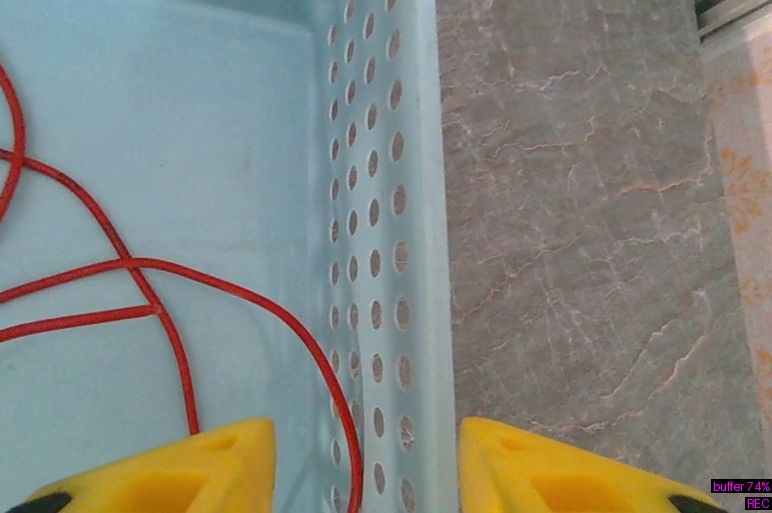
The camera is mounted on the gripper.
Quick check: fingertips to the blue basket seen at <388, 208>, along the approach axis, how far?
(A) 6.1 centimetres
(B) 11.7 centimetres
A
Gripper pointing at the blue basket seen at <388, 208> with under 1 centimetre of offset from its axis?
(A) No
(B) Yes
A
